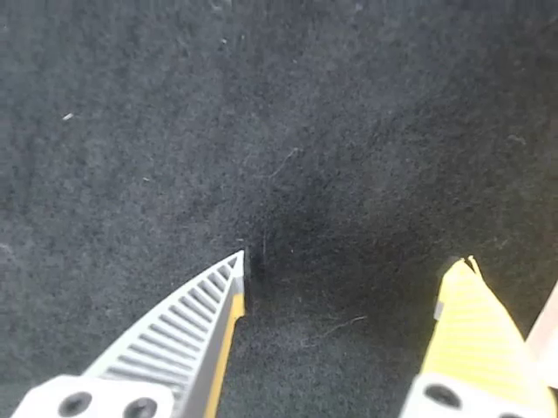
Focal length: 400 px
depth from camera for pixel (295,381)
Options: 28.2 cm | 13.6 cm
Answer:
13.6 cm
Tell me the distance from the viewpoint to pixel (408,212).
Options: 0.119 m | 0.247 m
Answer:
0.119 m
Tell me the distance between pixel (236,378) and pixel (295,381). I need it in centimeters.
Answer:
2.0 cm
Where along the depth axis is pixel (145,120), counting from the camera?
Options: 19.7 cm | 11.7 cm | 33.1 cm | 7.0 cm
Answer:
11.7 cm
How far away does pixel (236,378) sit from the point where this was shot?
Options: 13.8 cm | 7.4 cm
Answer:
13.8 cm
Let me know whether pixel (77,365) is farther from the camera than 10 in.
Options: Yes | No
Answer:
No
